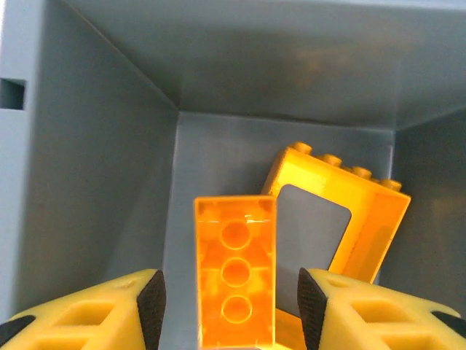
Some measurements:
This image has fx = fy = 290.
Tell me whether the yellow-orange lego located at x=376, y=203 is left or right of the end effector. right
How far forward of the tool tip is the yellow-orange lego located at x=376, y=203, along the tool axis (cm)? around 6.8cm
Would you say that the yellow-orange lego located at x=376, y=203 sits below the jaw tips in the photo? no
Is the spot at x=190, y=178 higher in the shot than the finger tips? yes
